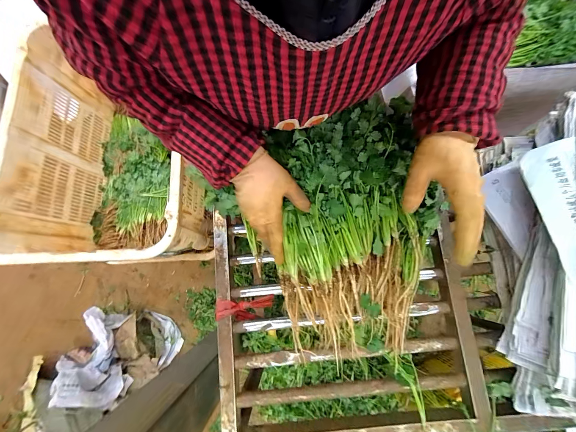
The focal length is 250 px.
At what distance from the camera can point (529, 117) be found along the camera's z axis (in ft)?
2.092

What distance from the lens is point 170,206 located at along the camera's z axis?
0.588m

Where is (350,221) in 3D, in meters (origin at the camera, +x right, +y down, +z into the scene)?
(0.098, 0.008, 0.393)

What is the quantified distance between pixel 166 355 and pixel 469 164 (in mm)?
1368

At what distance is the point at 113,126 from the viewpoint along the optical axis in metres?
1.037

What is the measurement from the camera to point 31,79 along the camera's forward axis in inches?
29.84

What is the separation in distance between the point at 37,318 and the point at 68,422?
66.9 cm

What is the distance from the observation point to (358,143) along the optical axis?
38.9 centimetres

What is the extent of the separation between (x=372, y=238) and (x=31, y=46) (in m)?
1.117

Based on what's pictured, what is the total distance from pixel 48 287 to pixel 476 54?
198.9 cm

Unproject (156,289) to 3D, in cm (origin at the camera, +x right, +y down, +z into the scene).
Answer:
(-66.9, 37.3, 129.6)

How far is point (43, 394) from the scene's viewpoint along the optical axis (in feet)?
3.549

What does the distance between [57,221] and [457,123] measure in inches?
41.33

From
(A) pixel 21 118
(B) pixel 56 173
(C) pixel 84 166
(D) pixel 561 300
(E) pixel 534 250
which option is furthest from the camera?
(C) pixel 84 166

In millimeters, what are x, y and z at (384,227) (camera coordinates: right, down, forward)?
(154, 18, 404)

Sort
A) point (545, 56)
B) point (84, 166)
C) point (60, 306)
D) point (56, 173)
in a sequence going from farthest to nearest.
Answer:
point (60, 306)
point (84, 166)
point (56, 173)
point (545, 56)

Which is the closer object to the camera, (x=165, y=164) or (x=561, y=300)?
(x=561, y=300)

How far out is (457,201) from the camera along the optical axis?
10.99 inches

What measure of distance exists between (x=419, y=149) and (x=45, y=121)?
3.487 ft

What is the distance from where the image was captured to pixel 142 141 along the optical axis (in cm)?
97.9

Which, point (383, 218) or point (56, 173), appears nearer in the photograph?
point (383, 218)

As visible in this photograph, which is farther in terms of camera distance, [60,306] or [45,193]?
[60,306]

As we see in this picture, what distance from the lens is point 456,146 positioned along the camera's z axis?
287 millimetres
